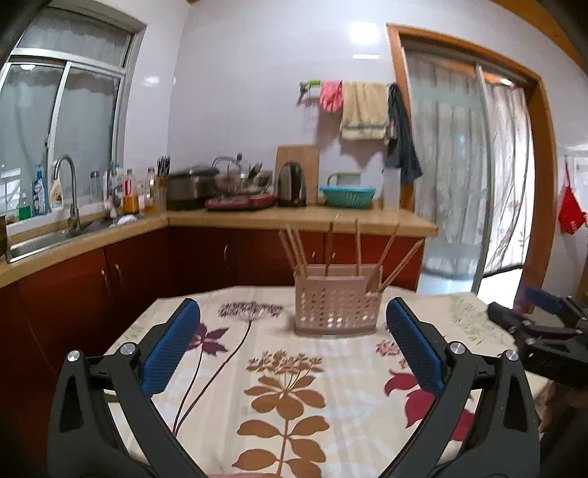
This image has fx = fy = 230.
Does the floral tablecloth at 294,386 appear closer to the camera than the spot at pixel 223,181 in this picture? Answer: Yes.
Report the depth value at the spot at pixel 223,138. [centimetres] Answer: 138.6
How much further from the camera does the spot at pixel 230,56 appear to be than the spot at pixel 346,278 (centimetres)? Answer: 81.1
